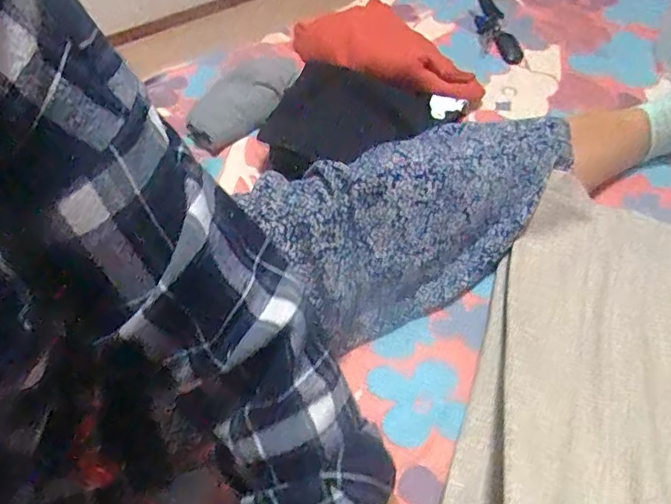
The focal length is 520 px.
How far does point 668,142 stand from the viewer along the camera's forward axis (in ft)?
2.23

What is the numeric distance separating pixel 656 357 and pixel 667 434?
77 millimetres

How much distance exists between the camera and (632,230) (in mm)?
585

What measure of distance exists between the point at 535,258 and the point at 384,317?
0.17 metres

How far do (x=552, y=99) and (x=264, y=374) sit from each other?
66.1 centimetres

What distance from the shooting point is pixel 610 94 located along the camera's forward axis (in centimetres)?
72.0

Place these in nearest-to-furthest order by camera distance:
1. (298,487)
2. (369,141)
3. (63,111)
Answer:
(63,111) → (298,487) → (369,141)

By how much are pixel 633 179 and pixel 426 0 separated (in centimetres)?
46.8

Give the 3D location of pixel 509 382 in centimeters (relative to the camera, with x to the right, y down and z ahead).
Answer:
(14.4, 10.9, 43.5)

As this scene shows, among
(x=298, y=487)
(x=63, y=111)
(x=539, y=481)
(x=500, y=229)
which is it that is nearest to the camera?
(x=63, y=111)

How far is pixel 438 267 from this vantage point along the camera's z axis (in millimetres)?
533

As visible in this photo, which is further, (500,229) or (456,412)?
(500,229)

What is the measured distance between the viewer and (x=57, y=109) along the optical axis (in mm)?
173

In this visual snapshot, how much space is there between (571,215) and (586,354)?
0.522ft

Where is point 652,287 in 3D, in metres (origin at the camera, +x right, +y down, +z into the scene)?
(0.325, 0.037, 0.553)

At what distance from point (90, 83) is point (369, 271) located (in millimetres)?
342

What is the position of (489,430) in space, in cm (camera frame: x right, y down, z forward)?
(13.4, 15.6, 45.3)

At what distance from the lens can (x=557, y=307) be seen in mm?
513

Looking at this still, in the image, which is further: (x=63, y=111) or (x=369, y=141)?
(x=369, y=141)

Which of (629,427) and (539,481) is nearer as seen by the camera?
(539,481)

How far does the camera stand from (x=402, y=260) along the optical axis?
0.51 metres

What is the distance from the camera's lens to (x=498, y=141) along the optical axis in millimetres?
568

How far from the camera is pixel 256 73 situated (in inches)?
29.28
